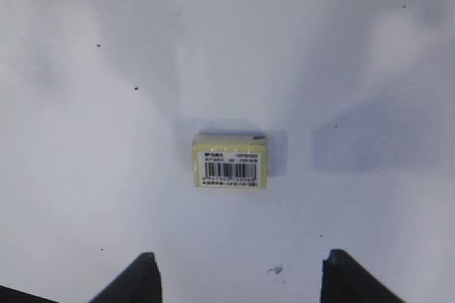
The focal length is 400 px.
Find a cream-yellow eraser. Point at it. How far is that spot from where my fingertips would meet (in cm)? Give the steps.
Where the fingertips would meet: at (238, 262), depth ≈ 12.1 cm
Cream-yellow eraser: at (228, 161), depth ≈ 17.1 cm
Ahead = object depth - fingertip depth = 17.1 - 12.1 = 5.0 cm
Right of the fingertips ≈ -0.5 cm
Down from the fingertips ≈ -3.3 cm
Total distance = √(ahead² + right² + down²) = √(5.0² + (-0.5)² + (-3.3)²) = 6.0 cm
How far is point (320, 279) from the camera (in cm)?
21.4
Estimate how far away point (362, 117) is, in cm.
16.8
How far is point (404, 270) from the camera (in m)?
0.206
